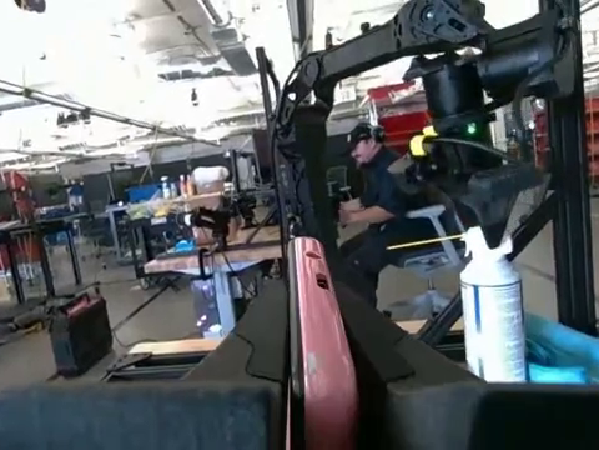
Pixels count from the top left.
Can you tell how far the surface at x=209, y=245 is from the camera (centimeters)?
roughly 229.9 cm

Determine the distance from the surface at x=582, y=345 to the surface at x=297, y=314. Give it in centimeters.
roughly 59.8 cm

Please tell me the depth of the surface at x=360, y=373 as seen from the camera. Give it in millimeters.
roughly 65 mm

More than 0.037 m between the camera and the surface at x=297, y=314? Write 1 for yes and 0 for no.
1

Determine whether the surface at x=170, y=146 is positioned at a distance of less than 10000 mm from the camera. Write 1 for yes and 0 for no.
1

